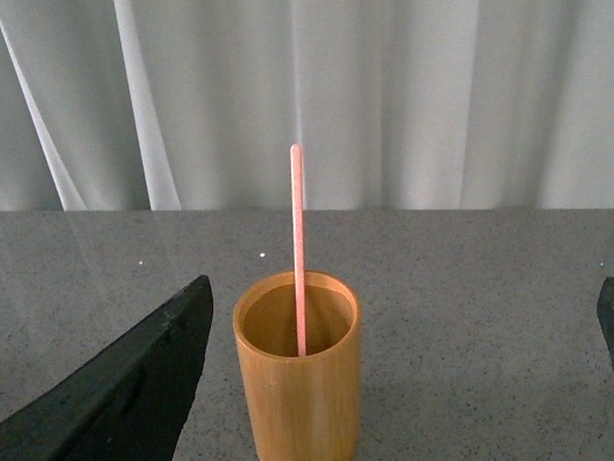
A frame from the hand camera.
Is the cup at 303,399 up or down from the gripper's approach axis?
down
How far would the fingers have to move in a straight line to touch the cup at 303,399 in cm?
21.4
